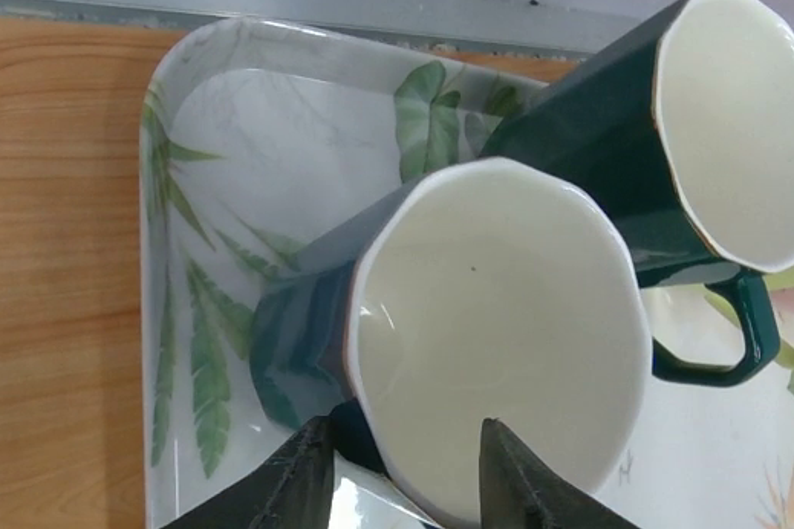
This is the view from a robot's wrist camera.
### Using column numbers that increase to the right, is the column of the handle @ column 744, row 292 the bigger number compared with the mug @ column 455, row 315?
yes

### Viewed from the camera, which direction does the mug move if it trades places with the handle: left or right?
right

